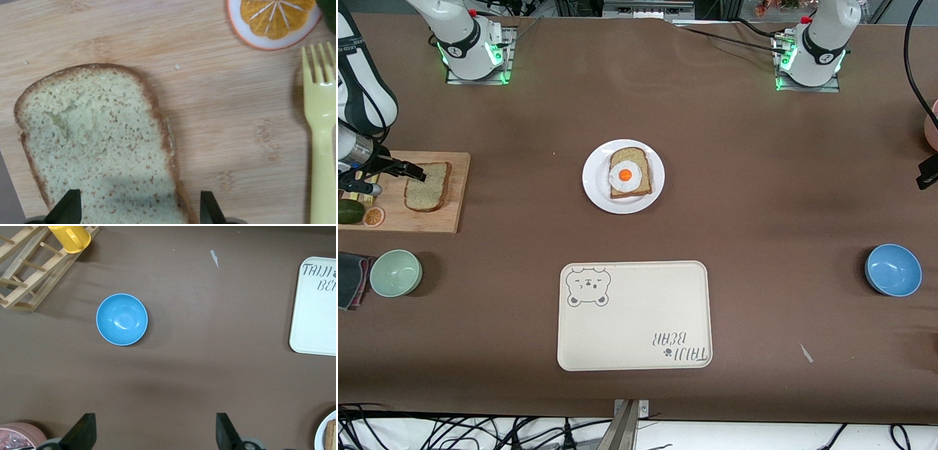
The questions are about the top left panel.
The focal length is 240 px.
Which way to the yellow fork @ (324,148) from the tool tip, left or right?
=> That's right.
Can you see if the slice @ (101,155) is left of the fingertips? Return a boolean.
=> true
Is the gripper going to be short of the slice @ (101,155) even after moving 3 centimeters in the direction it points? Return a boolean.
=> false
